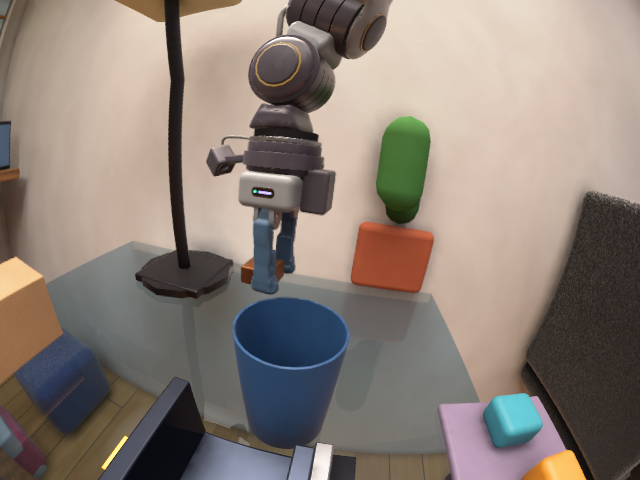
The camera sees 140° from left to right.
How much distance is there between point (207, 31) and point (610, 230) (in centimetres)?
100.8

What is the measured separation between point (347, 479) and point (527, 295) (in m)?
0.63

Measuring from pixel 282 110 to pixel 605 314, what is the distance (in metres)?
0.69

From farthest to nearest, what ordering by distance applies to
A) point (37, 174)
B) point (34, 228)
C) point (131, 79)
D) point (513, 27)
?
point (34, 228), point (37, 174), point (131, 79), point (513, 27)

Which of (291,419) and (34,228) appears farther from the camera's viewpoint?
(34,228)

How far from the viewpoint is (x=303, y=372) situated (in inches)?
6.03

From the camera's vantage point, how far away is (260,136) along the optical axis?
188 mm

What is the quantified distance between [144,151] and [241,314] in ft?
1.92

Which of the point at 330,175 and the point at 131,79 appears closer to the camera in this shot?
the point at 330,175

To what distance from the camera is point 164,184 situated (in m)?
0.56

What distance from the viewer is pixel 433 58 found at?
0.40 metres

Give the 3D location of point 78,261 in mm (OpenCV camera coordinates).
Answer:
(-923, 82, 700)

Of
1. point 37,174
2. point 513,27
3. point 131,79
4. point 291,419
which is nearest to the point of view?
point 291,419

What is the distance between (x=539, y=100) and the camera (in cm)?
38.2

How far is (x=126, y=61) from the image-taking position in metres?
0.47

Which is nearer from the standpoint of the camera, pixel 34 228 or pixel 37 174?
pixel 37 174

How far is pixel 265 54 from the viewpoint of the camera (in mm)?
163

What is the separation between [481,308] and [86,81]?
1336 millimetres

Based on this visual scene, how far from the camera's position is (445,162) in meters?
0.47

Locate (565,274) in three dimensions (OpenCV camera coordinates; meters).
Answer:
(0.624, 0.088, 0.456)

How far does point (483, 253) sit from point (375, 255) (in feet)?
0.83

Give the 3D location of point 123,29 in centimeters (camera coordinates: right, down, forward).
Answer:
(-57.9, -62.0, 43.5)

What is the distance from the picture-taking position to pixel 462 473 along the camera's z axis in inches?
6.03
